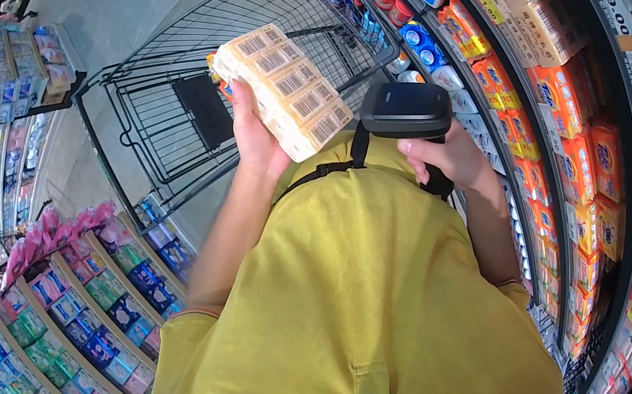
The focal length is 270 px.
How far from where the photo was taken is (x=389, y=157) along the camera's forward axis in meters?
0.379

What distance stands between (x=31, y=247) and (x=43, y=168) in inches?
78.29

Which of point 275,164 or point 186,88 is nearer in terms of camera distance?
point 275,164

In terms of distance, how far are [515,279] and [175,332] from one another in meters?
0.478

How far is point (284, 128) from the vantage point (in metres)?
0.306

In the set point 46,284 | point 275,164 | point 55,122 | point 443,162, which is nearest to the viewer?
point 443,162

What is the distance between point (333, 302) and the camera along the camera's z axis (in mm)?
216

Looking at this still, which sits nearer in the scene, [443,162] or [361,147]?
[443,162]

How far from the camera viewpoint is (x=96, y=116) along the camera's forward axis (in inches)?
65.59

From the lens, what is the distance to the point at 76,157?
1745 millimetres

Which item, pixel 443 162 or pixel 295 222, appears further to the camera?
pixel 295 222

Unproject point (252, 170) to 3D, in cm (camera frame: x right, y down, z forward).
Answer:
(-8.0, -3.4, 33.2)

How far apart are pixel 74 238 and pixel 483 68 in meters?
1.688

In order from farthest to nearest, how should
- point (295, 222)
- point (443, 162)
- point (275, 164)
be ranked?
point (275, 164), point (295, 222), point (443, 162)

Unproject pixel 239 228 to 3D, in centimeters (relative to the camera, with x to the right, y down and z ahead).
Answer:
(-10.1, 4.3, 34.7)

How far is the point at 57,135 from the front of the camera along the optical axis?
1.594 meters

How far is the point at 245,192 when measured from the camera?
0.339 metres

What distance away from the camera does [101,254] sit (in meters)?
1.034

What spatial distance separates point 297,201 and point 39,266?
1.356 meters

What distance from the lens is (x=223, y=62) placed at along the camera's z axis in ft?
0.921

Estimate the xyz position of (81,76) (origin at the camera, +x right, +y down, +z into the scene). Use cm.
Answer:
(-172.0, -95.7, 129.7)

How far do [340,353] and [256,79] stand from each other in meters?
0.281

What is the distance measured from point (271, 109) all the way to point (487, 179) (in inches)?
10.32
